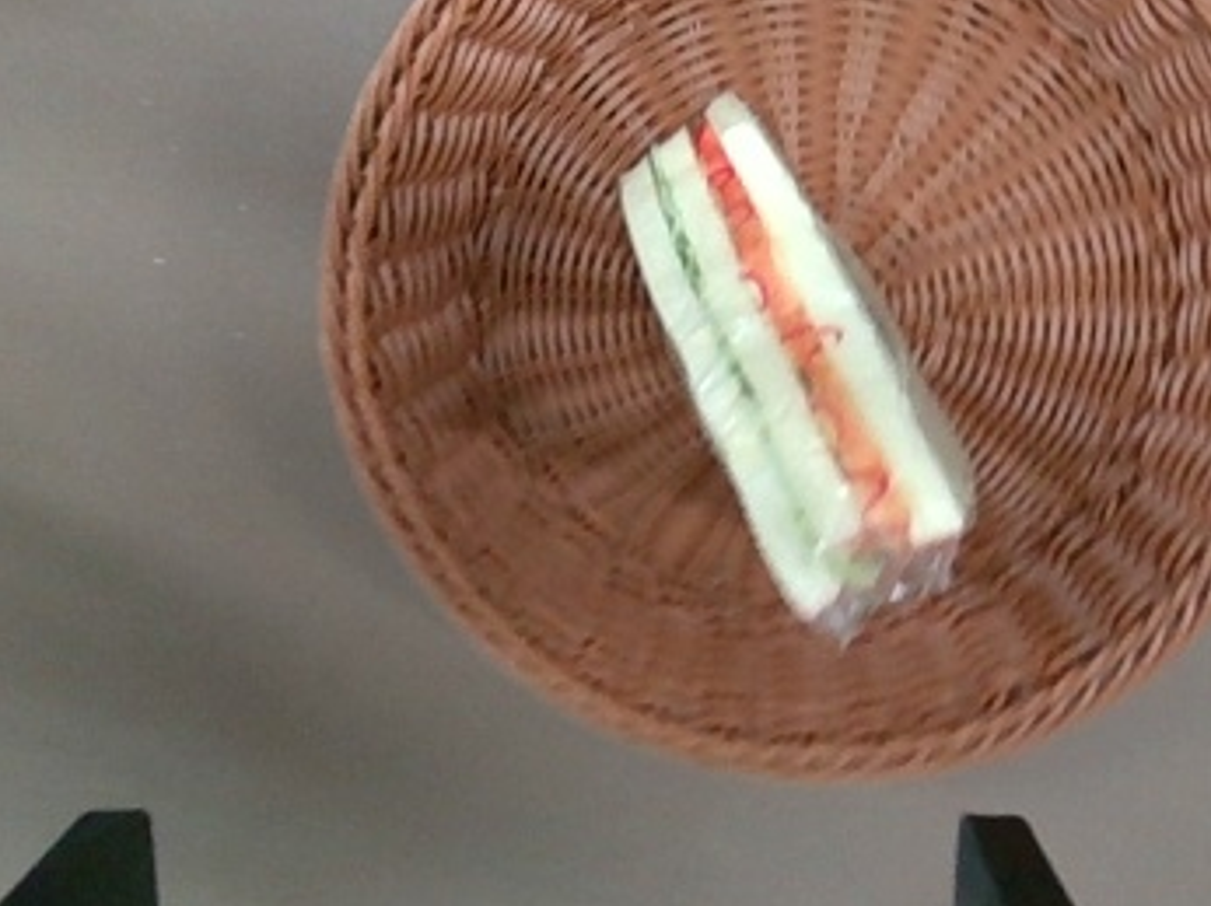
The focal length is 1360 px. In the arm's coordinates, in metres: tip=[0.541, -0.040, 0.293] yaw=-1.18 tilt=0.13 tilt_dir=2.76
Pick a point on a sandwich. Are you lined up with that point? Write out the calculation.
Sandwich: at (792, 372)
Where the gripper would land: (691, 388)
Error right in the image ≈ 0.027 m
Error up in the image ≈ 0.007 m
Image right, in the arm's axes = (cos(yaw), sin(yaw)) = (cos(-1.18), sin(-1.18)) = (0.381, -0.925)
Image up, in the arm's axes = (-sin(yaw), cos(yaw)) = (0.925, 0.381)
Move = error right × image right + error up × image up = 0.027 × (0.381, -0.925) + 0.007 × (0.925, 0.381) = (0.017, -0.022) m
Target = tip + move = (0.541, -0.040) + (0.017, -0.022) = (0.558, -0.062) m
Length of the move = √(0.017² + (-0.022)²) = 0.028 m
Lined up (within 0.02 m)? 0.028 ≥ 0.02, so no
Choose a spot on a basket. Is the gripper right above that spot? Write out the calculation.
Basket: at (523, 68)
Where the gripper would land: (691, 388)
Error right in the image ≈ -0.055 m
Error up in the image ≈ 0.083 m
Image right, in the arm's axes = (cos(yaw), sin(yaw)) = (cos(-1.18), sin(-1.18)) = (0.381, -0.925)
Image up, in the arm's axes = (-sin(yaw), cos(yaw)) = (0.925, 0.381)
Move = error right × image right + error up × image up = -0.055 × (0.381, -0.925) + 0.083 × (0.925, 0.381) = (0.056, 0.082) m
Target = tip + move = (0.541, -0.040) + (0.056, 0.082) = (0.597, 0.042) m
Length of the move = √(0.056² + 0.082²) = 0.099 m
Lined up (within 0.02 m)? 0.099 ≥ 0.02, so no
